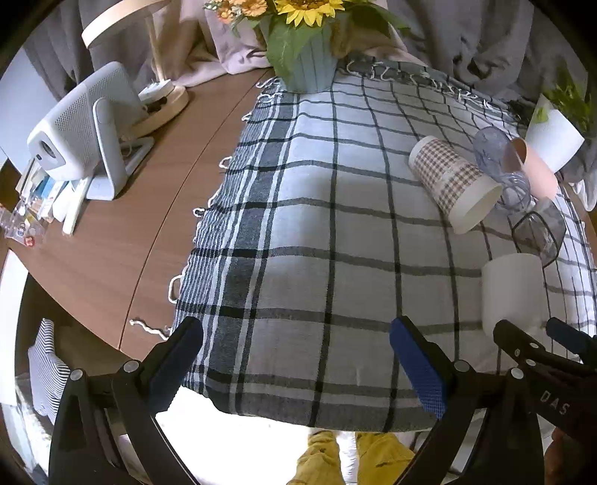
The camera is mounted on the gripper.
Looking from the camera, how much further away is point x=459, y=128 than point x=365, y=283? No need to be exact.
approx. 100 millimeters
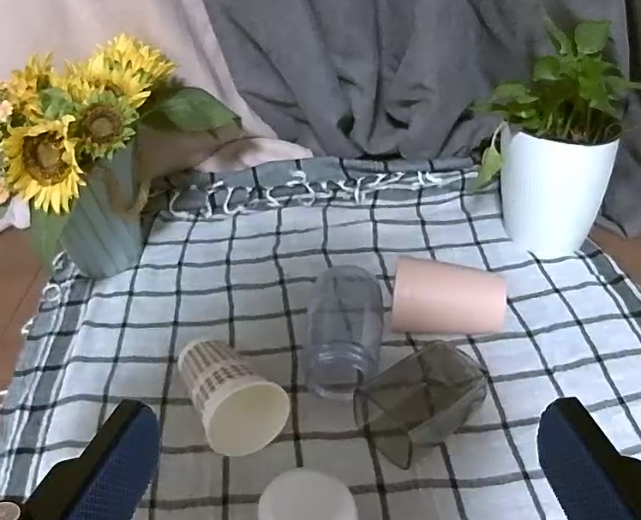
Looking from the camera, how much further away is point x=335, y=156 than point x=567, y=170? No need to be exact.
approx. 230 millimeters
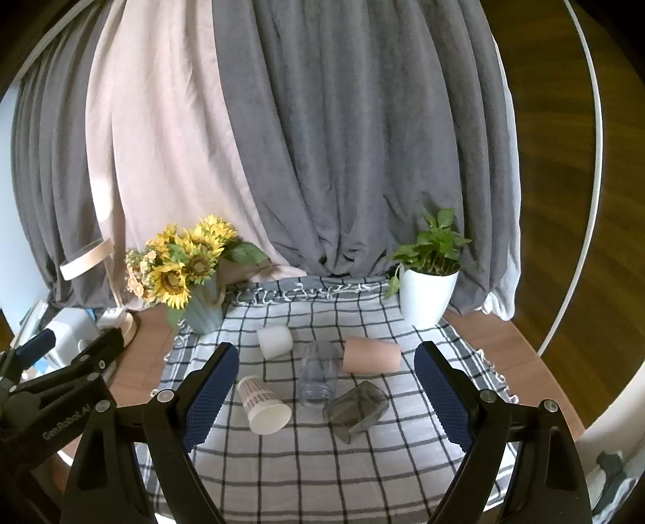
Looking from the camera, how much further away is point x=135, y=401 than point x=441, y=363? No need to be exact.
approx. 282 millimeters
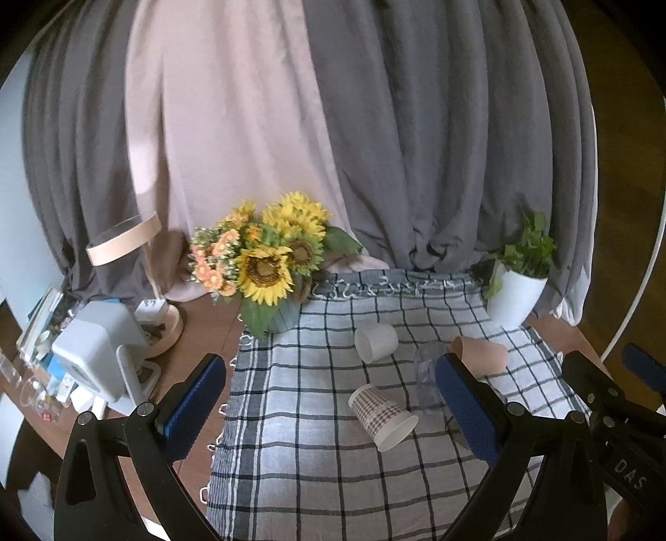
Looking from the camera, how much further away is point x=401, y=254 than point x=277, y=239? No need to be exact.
approx. 238 millimeters
